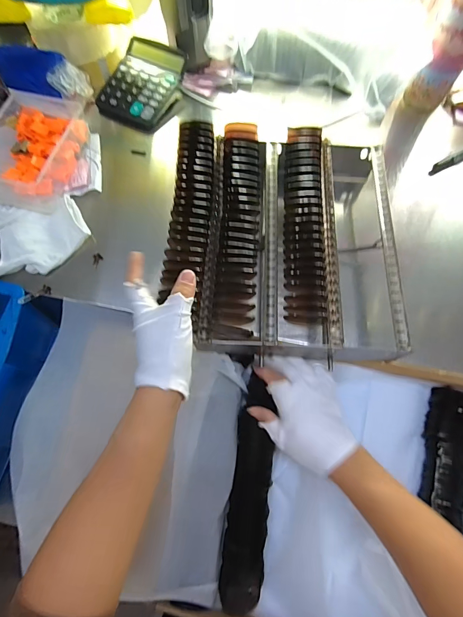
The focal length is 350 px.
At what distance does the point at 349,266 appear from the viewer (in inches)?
21.94

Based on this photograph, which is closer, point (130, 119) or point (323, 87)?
point (130, 119)

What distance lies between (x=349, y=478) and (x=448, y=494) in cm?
14.5

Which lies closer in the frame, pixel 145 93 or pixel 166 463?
pixel 166 463

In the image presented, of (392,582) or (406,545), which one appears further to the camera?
(392,582)

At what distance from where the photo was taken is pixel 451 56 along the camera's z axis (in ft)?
1.791

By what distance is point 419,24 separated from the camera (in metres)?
0.618

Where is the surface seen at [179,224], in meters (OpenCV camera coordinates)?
(-0.066, -0.105, 0.441)

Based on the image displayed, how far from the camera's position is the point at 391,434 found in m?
0.459

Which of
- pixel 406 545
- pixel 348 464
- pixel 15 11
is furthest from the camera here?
pixel 15 11

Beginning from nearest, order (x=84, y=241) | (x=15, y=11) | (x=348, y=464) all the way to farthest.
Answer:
(x=348, y=464)
(x=84, y=241)
(x=15, y=11)

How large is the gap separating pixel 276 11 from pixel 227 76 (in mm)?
177

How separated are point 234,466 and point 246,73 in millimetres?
665

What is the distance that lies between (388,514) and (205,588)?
209 mm

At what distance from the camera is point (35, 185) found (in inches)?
20.17

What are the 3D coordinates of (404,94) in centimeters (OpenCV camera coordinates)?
(31.8, -39.4, 64.4)

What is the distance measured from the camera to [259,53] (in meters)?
0.616

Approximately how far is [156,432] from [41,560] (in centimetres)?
12.3

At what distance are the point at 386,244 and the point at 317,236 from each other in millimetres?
105

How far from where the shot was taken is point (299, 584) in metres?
0.396

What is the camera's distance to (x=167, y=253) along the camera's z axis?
1.311 feet

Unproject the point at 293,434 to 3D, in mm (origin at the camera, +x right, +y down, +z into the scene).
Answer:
(71, 145, 404)

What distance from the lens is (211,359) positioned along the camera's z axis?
45.0 centimetres
